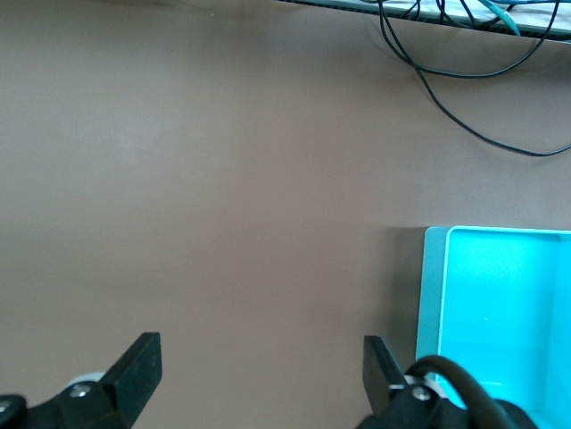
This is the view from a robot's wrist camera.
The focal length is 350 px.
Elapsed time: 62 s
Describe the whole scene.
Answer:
A plain brownish-grey surface fills most of the view, with an open, bright blue bin at the lower right. Dark cables loop across the top right, and two black gripper fingers reach in from the bottom edge.
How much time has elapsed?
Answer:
62 seconds have elapsed.
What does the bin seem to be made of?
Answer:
Smooth plastic
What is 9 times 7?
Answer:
63
Tell me the distance from the camera to the blue box near 500,294.
Answer:
56.4 cm
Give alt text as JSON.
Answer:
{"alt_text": "Wrist camera view of a plain surface with a bright blue bin, dark cables and black gripper parts at the edges"}
Can you tell how far the spot at 434,218 is from the camera?
Answer:
56.0 cm
